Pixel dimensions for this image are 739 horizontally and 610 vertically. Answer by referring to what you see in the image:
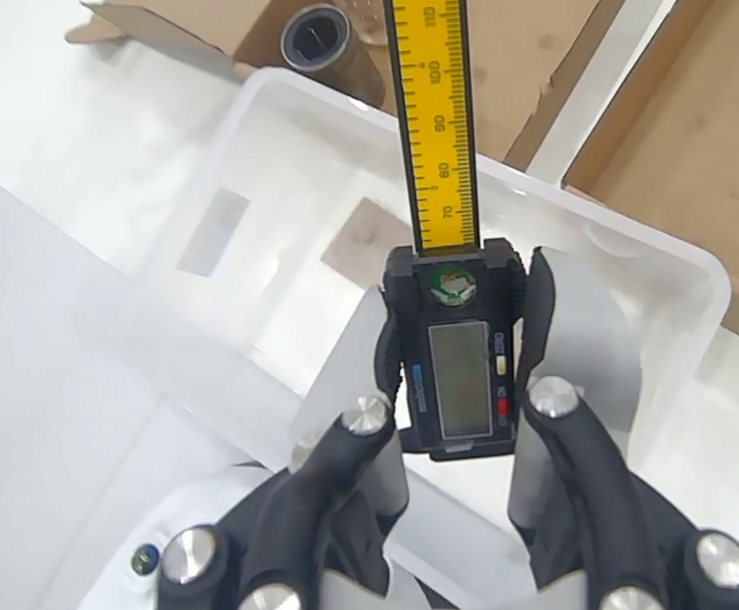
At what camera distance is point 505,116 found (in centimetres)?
34.2

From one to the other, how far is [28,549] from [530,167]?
1.557 meters

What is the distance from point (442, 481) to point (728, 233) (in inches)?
9.84

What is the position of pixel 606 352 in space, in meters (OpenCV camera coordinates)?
(0.046, 0.009, 0.088)

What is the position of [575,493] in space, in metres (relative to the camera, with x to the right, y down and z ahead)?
(0.031, 0.029, 0.069)

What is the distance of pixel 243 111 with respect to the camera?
308 mm

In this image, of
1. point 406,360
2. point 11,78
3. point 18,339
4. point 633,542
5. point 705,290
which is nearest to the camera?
point 633,542

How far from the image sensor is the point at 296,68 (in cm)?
33.1

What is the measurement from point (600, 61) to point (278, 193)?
0.840ft

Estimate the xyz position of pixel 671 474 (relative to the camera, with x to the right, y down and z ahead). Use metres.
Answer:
(0.184, 0.105, 0.265)

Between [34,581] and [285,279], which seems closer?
[285,279]

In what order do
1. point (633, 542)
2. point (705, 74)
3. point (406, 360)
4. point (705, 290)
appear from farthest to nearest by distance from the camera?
point (705, 74) → point (705, 290) → point (406, 360) → point (633, 542)

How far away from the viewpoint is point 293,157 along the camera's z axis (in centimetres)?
36.1

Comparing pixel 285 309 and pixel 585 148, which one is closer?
pixel 585 148

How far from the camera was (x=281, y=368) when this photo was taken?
1.234ft

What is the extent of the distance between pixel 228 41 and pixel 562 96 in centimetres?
24.6

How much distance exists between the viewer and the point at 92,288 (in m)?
1.409

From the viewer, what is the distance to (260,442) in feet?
0.879

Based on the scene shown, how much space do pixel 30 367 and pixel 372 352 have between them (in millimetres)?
1607

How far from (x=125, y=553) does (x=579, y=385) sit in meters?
0.944

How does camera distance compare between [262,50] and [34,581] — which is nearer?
[262,50]

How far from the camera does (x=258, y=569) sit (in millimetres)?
68

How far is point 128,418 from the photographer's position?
1.285 meters
